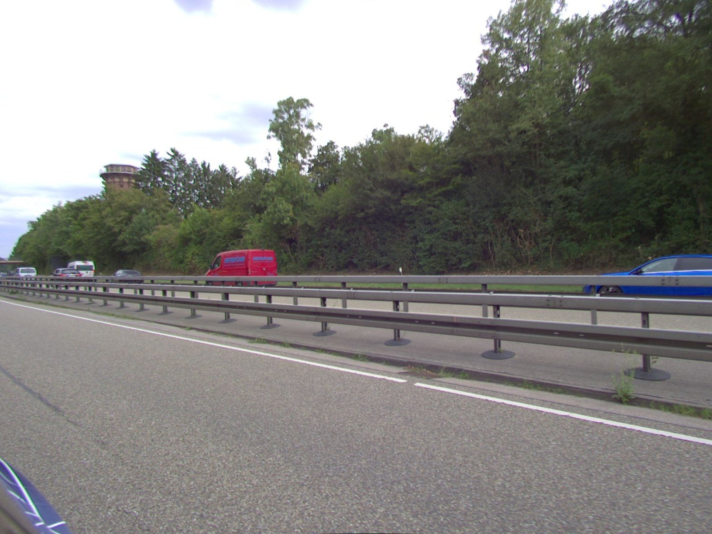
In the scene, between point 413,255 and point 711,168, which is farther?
point 413,255

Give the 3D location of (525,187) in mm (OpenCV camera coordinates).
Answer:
(9613, -4398, 24831)

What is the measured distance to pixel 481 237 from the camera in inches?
982

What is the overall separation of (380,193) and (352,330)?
67.2ft

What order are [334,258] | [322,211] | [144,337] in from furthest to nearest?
[322,211] → [334,258] → [144,337]

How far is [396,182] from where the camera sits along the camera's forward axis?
29421 mm

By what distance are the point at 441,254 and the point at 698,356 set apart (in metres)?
22.2

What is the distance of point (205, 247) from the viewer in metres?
48.7

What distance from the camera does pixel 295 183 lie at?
36.2 meters

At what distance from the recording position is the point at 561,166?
23733mm

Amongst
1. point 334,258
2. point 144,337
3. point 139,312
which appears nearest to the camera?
point 144,337

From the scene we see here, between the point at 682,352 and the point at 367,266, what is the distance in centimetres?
2683

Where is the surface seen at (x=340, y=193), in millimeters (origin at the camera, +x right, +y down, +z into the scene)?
(-1175, -5605, 34744)

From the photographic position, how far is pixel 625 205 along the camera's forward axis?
21.3 metres

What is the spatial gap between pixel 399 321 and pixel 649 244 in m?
19.5

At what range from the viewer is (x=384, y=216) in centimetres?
3020

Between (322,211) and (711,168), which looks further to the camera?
(322,211)

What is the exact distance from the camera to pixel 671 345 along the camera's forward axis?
495 centimetres

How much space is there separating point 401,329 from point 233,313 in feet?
17.9

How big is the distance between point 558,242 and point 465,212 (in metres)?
5.48

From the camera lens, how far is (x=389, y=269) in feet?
97.6

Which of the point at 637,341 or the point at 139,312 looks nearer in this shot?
the point at 637,341

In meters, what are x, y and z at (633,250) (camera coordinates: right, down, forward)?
(13.76, -0.81, 21.47)
